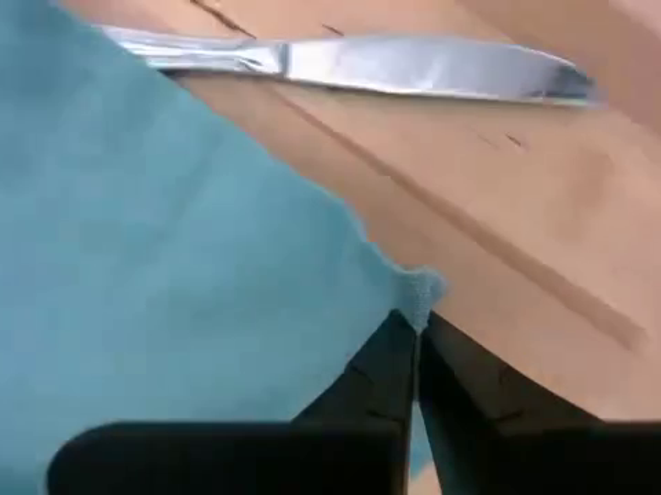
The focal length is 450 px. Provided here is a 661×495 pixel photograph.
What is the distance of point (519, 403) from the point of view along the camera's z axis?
0.06m

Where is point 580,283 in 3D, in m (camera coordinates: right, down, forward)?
(0.092, 0.013, 0.156)

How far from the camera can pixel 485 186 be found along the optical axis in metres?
0.15

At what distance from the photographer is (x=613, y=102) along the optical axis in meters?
0.15

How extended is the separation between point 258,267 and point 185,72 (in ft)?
0.23

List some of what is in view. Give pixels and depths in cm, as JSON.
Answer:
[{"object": "knife", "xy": [380, 62], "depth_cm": 15.0}]

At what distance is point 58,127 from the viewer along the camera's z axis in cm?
15.5

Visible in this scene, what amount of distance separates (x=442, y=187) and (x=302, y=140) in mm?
52

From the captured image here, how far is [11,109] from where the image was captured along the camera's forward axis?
155 millimetres

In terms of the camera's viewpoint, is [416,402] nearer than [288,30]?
Yes

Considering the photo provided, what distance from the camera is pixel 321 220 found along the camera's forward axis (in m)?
0.15

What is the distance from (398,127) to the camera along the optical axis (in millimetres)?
155

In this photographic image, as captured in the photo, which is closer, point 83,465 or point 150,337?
point 83,465

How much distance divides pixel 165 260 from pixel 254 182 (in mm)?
40

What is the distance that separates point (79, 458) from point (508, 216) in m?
0.15

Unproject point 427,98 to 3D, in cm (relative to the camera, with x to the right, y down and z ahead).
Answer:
(3.4, -5.3, 15.4)

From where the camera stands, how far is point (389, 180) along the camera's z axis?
15.7 centimetres
